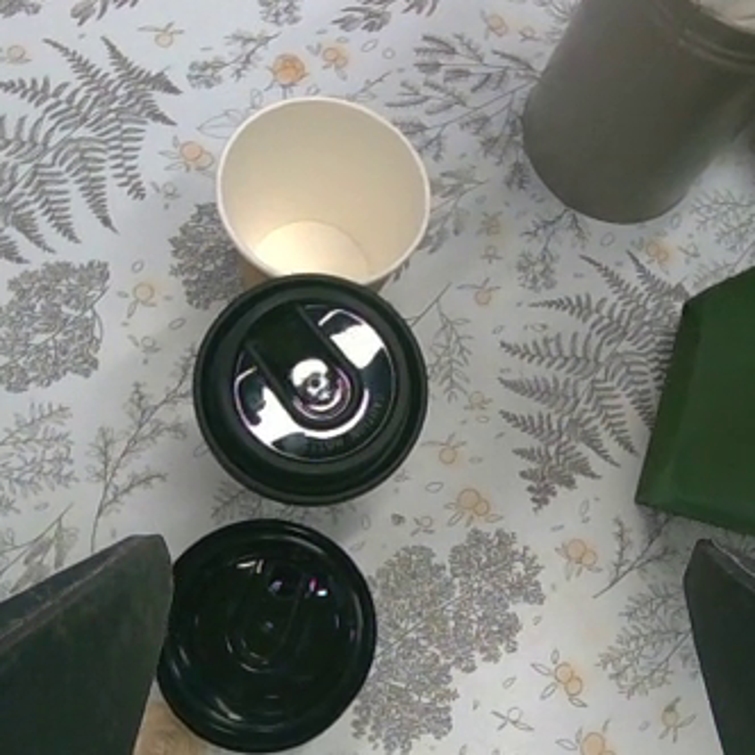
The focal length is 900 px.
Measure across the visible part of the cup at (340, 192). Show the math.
Physical span: about 8.7 cm
Opposite edges: (217, 190), (428, 194)
Span in pixels = sqrt((428 - 217)^2 + (194 - 190)^2) = 211 px
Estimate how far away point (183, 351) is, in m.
0.429
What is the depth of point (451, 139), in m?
0.488
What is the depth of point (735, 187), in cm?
52.2
